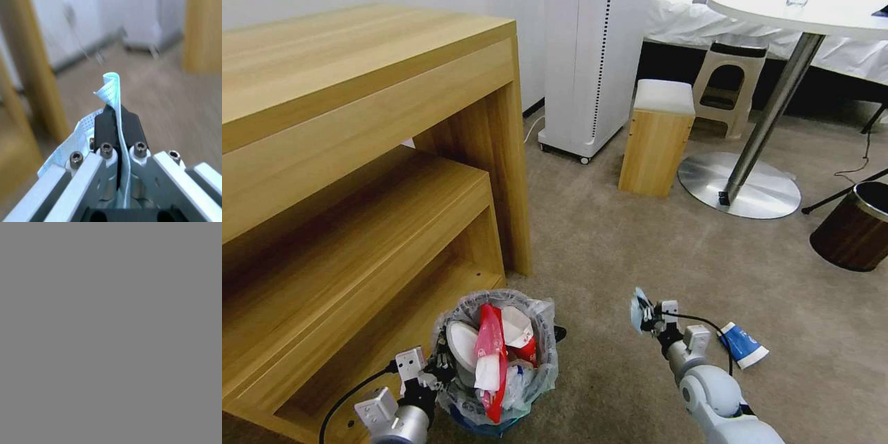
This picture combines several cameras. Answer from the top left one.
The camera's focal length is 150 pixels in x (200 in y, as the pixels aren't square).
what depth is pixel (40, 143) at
63.5 cm
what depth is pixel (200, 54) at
75.9 cm
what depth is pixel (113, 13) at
146.8 cm
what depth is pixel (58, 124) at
49.4 cm
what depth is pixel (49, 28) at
105.1 cm
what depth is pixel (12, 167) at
43.7 cm
